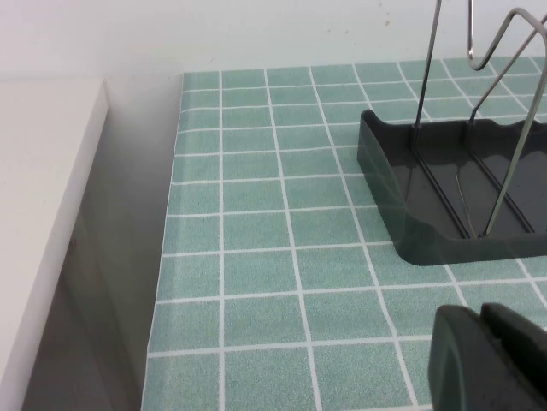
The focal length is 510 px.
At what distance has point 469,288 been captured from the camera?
1.128 feet

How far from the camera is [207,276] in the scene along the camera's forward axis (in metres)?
0.348

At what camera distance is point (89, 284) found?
2.364 feet

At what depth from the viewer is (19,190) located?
432 millimetres

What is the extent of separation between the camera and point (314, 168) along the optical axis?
448 mm

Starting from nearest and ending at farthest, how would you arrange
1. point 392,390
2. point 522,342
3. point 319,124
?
point 522,342 < point 392,390 < point 319,124

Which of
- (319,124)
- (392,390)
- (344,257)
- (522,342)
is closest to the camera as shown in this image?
(522,342)

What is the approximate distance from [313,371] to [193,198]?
18.0 cm

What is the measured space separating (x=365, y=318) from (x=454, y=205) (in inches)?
5.87

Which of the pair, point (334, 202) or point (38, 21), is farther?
point (38, 21)

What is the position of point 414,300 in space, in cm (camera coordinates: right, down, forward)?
(9.3, 5.7, 33.4)

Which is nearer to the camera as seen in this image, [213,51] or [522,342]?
[522,342]

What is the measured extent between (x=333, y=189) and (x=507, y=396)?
1.155 feet

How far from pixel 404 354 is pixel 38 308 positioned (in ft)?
0.798

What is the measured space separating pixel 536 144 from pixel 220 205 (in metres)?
0.306

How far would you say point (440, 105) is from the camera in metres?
0.544

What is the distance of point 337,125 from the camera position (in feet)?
1.651

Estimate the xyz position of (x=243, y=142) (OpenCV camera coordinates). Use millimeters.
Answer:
(-25, -65, 480)

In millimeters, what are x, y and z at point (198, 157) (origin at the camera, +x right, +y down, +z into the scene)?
(-63, -48, 459)

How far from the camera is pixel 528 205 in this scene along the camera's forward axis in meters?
0.423

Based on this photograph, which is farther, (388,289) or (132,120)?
(132,120)

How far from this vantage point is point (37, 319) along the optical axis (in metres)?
0.351

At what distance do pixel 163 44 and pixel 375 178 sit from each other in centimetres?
29.7
